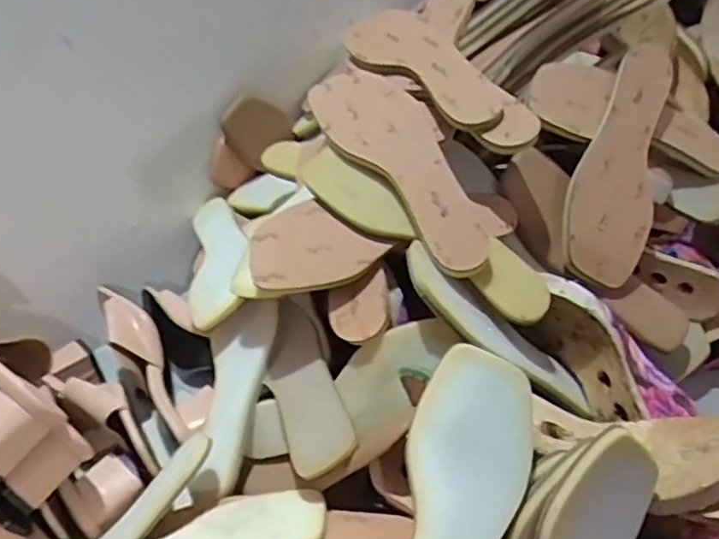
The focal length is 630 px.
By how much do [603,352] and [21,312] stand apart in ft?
1.954

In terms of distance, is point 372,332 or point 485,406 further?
point 372,332

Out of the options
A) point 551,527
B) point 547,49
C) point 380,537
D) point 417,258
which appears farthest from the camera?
point 547,49

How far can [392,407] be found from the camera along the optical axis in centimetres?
53.1

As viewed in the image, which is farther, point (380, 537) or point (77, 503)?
point (77, 503)

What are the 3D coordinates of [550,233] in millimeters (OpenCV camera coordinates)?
(186, -35, 607)

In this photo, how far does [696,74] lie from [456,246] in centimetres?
56.3

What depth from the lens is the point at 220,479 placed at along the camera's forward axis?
0.551m

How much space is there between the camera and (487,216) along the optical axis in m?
0.569

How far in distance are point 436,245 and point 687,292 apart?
0.929 ft

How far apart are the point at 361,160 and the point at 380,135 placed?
1.16 inches

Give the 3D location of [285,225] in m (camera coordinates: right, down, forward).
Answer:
(-0.065, -0.039, 0.558)

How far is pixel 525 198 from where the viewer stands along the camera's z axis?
23.80 inches

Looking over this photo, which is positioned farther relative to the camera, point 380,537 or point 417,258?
point 417,258

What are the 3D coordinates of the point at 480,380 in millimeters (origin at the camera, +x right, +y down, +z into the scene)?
(82, 75, 422)

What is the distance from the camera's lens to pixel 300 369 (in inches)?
22.46

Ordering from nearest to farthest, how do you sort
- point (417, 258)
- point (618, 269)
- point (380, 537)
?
point (380, 537), point (417, 258), point (618, 269)

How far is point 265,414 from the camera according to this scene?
57.9 cm

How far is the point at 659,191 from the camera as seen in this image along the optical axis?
2.048 feet

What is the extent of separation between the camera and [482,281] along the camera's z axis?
1.729ft

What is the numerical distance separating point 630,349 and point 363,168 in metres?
0.289

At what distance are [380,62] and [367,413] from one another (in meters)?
0.347

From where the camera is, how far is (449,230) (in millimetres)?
524
